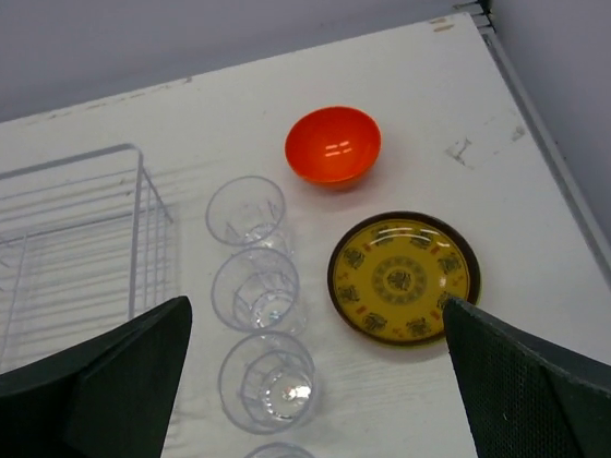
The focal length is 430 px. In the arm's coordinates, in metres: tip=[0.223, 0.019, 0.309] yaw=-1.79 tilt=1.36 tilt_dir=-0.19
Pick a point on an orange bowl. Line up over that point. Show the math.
Orange bowl: pixel (334, 143)
Where the gripper would land: (368, 403)
Error right in the image ≈ -0.023 m
Error up in the image ≈ 0.300 m
Image right, in the arm's axes = (cos(yaw), sin(yaw)) = (cos(-1.79), sin(-1.79)) = (-0.217, -0.976)
Image up, in the arm's axes = (-sin(yaw), cos(yaw)) = (0.976, -0.217)
Move = error right × image right + error up × image up = -0.023 × (-0.217, -0.976) + 0.300 × (0.976, -0.217) = (0.298, -0.043) m
Goal = tip + move = (0.223, 0.019) + (0.298, -0.043) = (0.521, -0.024) m
Length of the move = √(0.298² + (-0.043)²) = 0.301 m
Already lined up (within 0.02 m)? 0.301 ≥ 0.02, so no
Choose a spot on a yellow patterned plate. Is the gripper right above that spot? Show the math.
Yellow patterned plate: pixel (399, 263)
Where the gripper would land: (368, 403)
Error right in the image ≈ 0.042 m
Error up in the image ≈ 0.135 m
Image right, in the arm's axes = (cos(yaw), sin(yaw)) = (cos(-1.79), sin(-1.79)) = (-0.217, -0.976)
Image up, in the arm's axes = (-sin(yaw), cos(yaw)) = (0.976, -0.217)
Move = error right × image right + error up × image up = 0.042 × (-0.217, -0.976) + 0.135 × (0.976, -0.217) = (0.123, -0.070) m
Goal = tip + move = (0.223, 0.019) + (0.123, -0.070) = (0.346, -0.051) m
Length of the move = √(0.123² + (-0.070)²) = 0.142 m
Lined up (within 0.02 m)? 0.142 ≥ 0.02, so no
